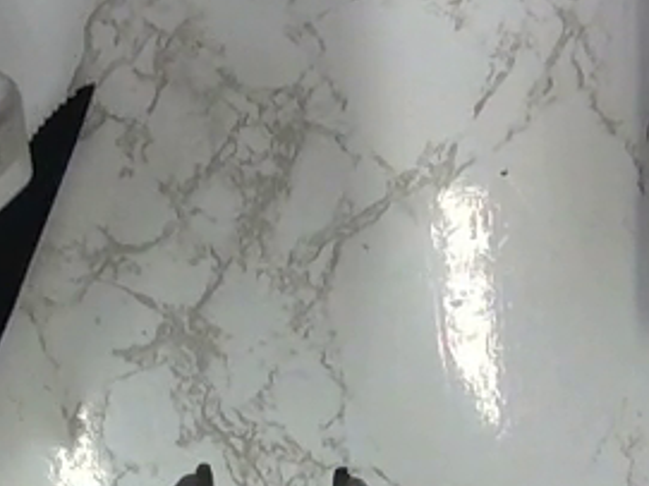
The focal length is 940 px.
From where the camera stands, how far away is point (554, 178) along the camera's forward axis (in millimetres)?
278

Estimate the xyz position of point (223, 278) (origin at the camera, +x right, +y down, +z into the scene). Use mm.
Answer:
(-31, 11, 285)

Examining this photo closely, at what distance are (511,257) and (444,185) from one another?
29mm

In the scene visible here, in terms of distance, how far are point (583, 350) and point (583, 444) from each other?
2.9cm

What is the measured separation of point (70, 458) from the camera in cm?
29.3

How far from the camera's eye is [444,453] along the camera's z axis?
28.7 centimetres

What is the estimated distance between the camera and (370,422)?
28.7cm

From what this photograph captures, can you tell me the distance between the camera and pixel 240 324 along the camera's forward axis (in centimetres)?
28.6

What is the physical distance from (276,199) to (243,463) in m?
0.08

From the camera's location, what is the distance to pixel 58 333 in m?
0.29

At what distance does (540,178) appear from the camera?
278 mm

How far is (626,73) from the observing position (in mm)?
274

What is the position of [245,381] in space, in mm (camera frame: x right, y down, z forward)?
(-25, 43, 288)

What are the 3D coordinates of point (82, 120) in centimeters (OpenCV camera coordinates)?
(-7.2, -3.6, 28.1)

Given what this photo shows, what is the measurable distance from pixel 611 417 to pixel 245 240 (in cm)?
12.3

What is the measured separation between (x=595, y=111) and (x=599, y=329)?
6.3 centimetres

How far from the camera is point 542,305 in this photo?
11.08 inches

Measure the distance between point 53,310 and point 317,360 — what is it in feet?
0.27
